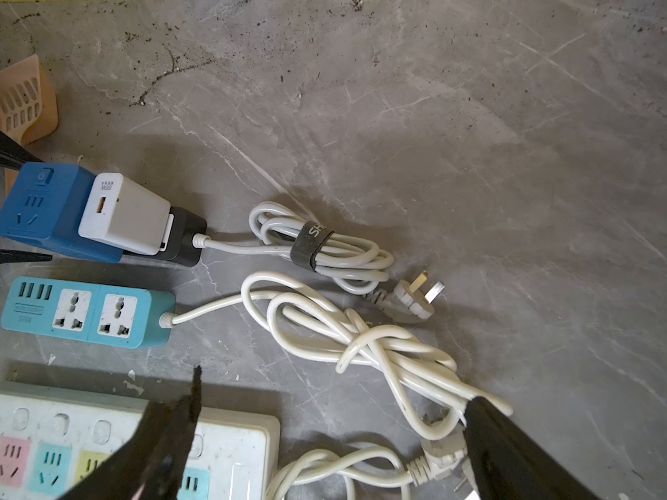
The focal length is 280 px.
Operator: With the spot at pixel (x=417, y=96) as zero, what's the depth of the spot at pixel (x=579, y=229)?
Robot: -1.8 inches
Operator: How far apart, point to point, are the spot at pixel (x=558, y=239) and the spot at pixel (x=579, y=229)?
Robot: 0.7 inches
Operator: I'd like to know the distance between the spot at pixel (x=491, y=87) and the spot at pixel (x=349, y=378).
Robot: 11.5 inches
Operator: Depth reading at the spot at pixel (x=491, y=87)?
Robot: 11.1 inches
